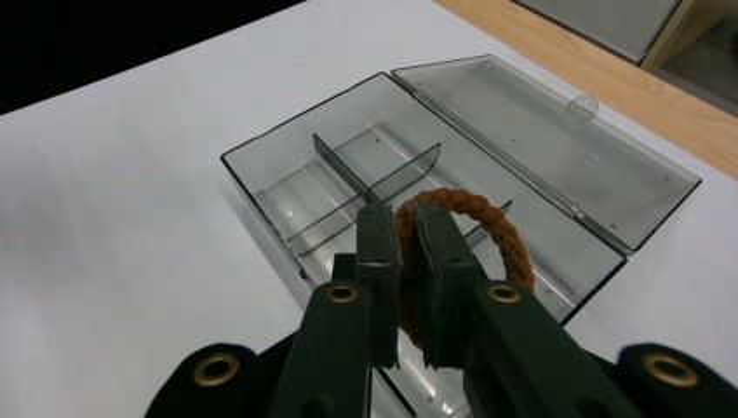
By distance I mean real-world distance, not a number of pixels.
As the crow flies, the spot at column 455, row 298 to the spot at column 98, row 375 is 207 mm.
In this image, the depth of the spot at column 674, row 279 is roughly 212 mm.
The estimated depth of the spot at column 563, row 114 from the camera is 284 mm.
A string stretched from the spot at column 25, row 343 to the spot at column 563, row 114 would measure 371 mm.
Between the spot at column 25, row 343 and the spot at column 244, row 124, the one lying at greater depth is the spot at column 244, row 124.
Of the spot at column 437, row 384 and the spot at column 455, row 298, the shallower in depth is the spot at column 455, row 298.
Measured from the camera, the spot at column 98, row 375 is 193 mm away.
